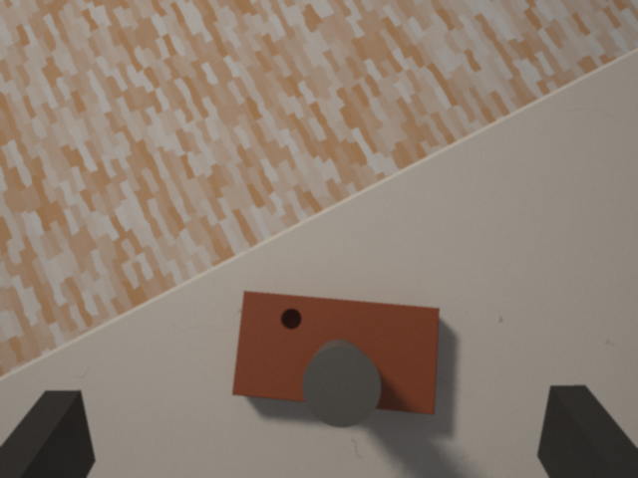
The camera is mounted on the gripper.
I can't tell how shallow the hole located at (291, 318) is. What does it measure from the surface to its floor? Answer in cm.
1 cm

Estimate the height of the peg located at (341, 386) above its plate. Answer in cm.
7 cm

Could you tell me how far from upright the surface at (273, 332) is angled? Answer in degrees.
90°

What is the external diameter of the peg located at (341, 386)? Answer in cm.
2 cm

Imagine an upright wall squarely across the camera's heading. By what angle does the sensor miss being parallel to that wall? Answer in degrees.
80°

